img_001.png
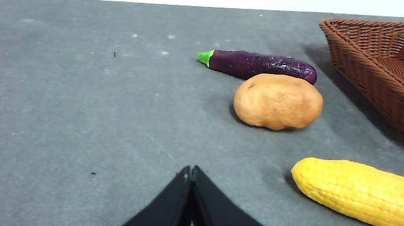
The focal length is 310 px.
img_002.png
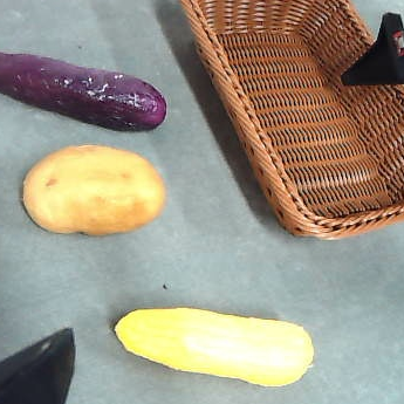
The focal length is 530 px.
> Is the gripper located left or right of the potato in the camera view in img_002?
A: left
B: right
B
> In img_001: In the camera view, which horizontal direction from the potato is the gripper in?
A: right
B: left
B
